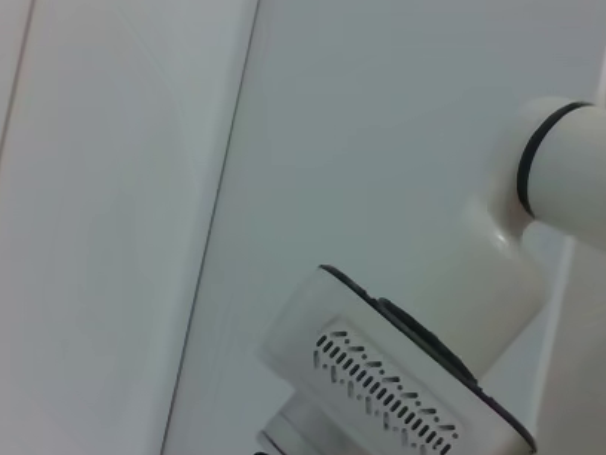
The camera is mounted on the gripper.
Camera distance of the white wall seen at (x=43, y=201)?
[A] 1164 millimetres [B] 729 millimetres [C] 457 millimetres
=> [B] 729 millimetres
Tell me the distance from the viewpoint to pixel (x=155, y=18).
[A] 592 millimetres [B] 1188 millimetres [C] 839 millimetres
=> [C] 839 millimetres
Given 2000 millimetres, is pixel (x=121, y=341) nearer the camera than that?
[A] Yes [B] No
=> [A] Yes
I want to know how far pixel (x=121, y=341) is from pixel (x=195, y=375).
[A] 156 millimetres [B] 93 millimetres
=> [A] 156 millimetres
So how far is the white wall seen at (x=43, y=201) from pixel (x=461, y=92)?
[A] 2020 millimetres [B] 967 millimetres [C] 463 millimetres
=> [C] 463 millimetres
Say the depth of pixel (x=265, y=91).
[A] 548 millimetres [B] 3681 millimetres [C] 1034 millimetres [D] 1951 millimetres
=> [C] 1034 millimetres
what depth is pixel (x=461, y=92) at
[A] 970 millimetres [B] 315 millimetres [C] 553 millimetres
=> [A] 970 millimetres
